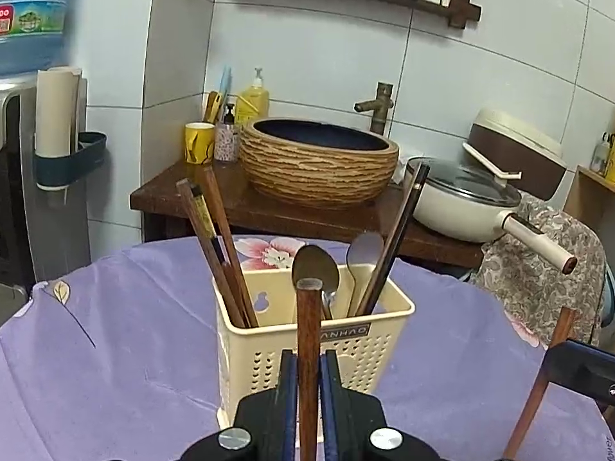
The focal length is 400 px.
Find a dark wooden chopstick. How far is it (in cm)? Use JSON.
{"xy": [390, 251], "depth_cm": 32.0}
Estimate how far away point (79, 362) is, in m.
0.36
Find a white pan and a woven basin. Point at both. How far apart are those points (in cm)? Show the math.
White pan: at (465, 202), depth: about 74.2 cm
Woven basin: at (297, 161), depth: about 77.8 cm
Difference in the image plane: about 34.5 cm
Depth difference = 77.8 - 74.2 = 3.6 cm
Distance = sqrt(difference in the image plane^2 + depth difference^2) = sqrt(34.5^2 + 3.6^2) = 34.7 cm
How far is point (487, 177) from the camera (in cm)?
85.0
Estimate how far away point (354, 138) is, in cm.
103.6
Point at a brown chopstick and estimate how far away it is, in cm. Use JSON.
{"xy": [211, 260], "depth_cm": 25.7}
